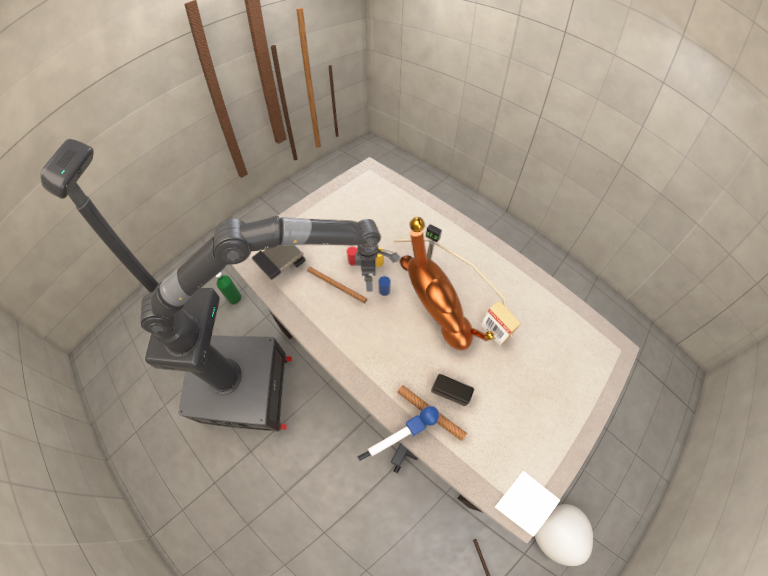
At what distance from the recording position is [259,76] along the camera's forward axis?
6.288 feet

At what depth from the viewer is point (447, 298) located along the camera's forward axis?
1.097m

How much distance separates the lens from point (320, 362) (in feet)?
3.668

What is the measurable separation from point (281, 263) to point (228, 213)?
63.90 inches

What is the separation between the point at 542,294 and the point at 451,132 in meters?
1.729

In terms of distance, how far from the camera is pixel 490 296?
1.252 metres

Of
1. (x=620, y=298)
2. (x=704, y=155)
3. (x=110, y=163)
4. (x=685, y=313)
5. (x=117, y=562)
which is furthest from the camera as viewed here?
(x=620, y=298)

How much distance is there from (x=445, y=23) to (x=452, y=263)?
5.723 ft

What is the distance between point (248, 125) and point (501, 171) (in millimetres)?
1912

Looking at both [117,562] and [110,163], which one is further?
[110,163]

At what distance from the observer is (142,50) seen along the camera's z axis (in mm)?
1204

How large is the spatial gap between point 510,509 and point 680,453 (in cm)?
183.4

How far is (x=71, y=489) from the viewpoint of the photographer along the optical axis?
0.990 meters

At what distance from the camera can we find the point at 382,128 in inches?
117.20

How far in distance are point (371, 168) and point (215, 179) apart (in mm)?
1333

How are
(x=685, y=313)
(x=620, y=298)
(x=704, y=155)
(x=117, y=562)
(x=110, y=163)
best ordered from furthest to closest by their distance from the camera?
(x=620, y=298) > (x=685, y=313) > (x=110, y=163) > (x=704, y=155) > (x=117, y=562)

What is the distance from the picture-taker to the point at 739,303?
1.323 m

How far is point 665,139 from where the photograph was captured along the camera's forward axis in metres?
1.269

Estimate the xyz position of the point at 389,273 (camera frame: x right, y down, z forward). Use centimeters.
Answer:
(2.1, -5.6, 130.6)

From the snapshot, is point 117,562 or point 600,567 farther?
point 600,567

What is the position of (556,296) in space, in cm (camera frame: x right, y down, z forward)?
(70.2, 3.5, 125.5)

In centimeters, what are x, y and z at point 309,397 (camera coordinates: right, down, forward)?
(-42.0, 61.8, 180.9)

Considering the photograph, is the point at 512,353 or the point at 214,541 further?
the point at 214,541
